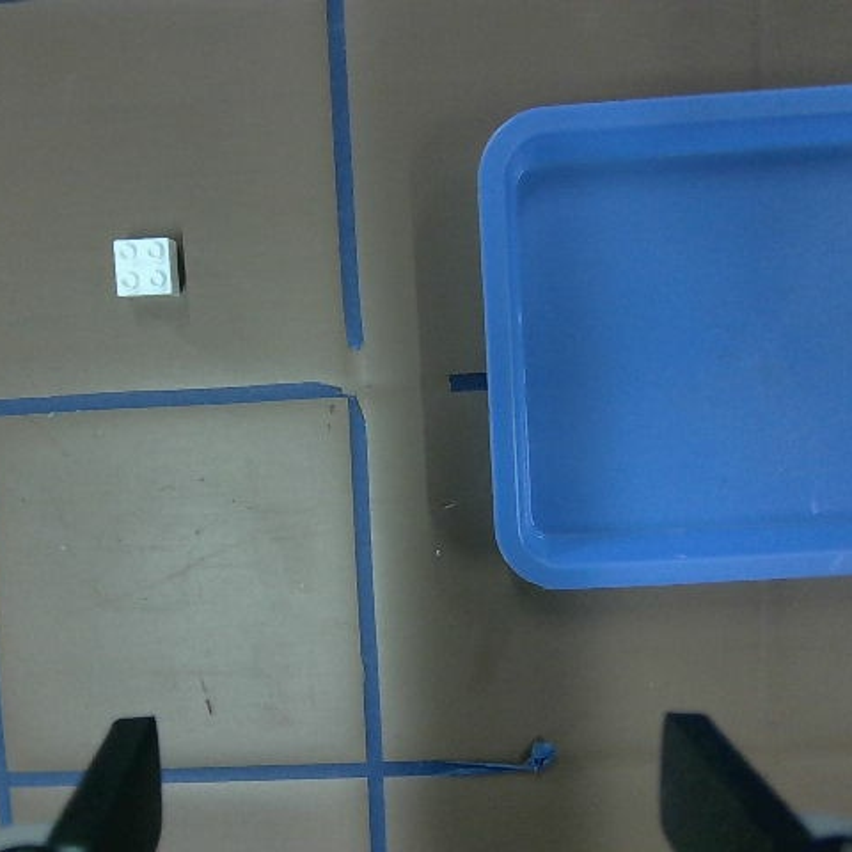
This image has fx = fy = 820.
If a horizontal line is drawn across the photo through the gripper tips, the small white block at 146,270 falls above it.
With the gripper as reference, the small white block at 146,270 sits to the left.
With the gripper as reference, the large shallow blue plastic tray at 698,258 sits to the right.
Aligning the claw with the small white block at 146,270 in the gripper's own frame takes 5.2 in left and 4.4 in up.
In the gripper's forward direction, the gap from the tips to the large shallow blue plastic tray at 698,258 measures 12.9 in.
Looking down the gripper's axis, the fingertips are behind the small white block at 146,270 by 12.7 in.
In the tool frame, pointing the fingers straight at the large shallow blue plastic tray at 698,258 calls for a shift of 7.2 in right and 4.7 in up.
